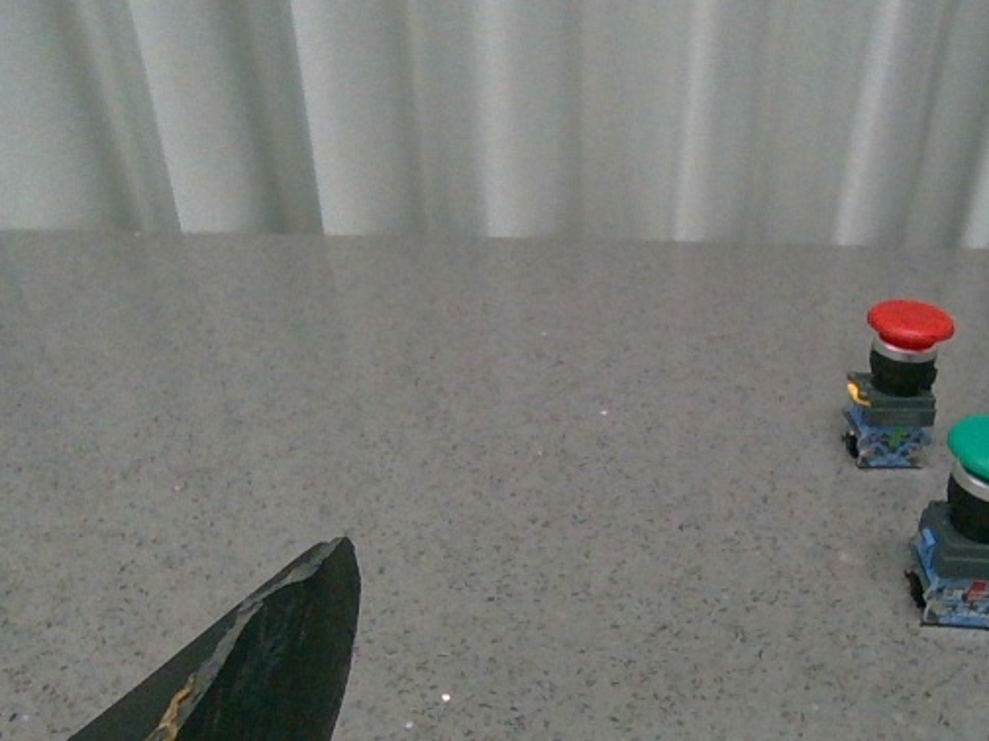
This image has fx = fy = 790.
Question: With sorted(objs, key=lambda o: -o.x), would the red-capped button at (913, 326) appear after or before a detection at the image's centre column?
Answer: before

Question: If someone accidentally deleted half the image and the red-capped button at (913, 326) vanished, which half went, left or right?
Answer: right

